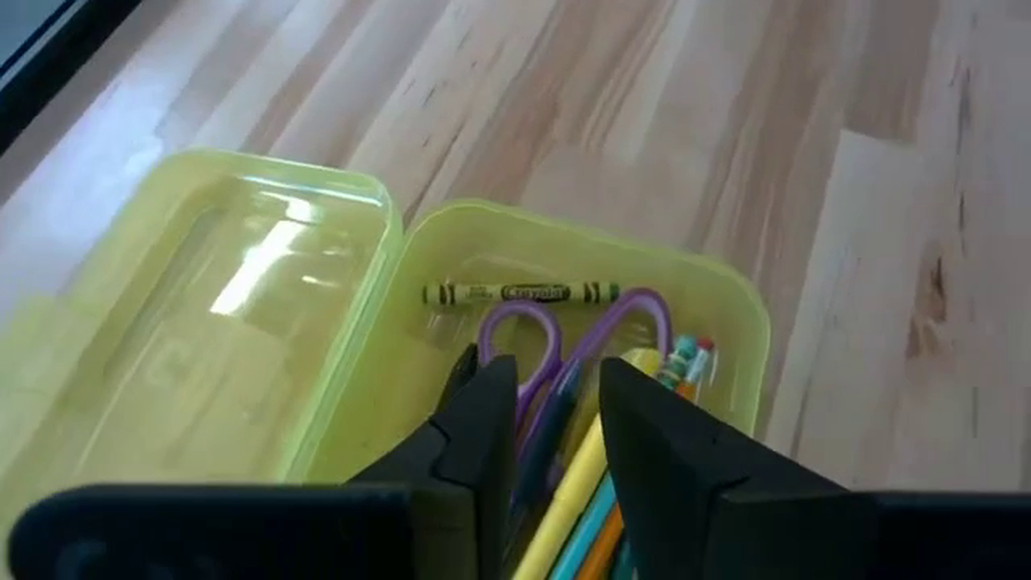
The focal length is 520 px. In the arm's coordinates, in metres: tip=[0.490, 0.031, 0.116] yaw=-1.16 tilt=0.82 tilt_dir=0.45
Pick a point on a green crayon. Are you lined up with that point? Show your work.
Green crayon: at (519, 294)
Where the gripper would land if it went straight down: (561, 459)
Gap right in the picture ~ -0.015 m
Gap up in the picture ~ 0.065 m
Picture right, in the arm's axes = (cos(yaw), sin(yaw)) = (cos(-1.16), sin(-1.16)) = (0.399, -0.917)
Picture up, in the arm's axes = (-sin(yaw), cos(yaw)) = (0.917, 0.399)
Move = gap right * picture right + gap up * picture up = -0.015 * (0.399, -0.917) + 0.065 * (0.917, 0.399) = (0.054, 0.040) m
Goal = tip + move = (0.490, 0.031) + (0.054, 0.040) = (0.544, 0.071) m
Distance to move = sqrt(0.054**2 + 0.040**2) = 0.067 m
Lined up (within 0.02 m)? 0.067 >= 0.02, so no
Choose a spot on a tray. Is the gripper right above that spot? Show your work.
Tray: at (482, 218)
Where the gripper would land if it went straight down: (561, 459)
Gap right in the picture ~ -0.029 m
Gap up in the picture ~ 0.091 m
Picture right, in the arm's axes = (cos(yaw), sin(yaw)) = (cos(-1.16), sin(-1.16)) = (0.399, -0.917)
Picture up, in the arm's axes = (-sin(yaw), cos(yaw)) = (0.917, 0.399)
Move = gap right * picture right + gap up * picture up = -0.029 * (0.399, -0.917) + 0.091 * (0.917, 0.399) = (0.072, 0.063) m
Goal = tip + move = (0.490, 0.031) + (0.072, 0.063) = (0.562, 0.094) m
Distance to move = sqrt(0.072**2 + 0.063**2) = 0.096 m
Lined up (within 0.02 m)? 0.096 >= 0.02, so no
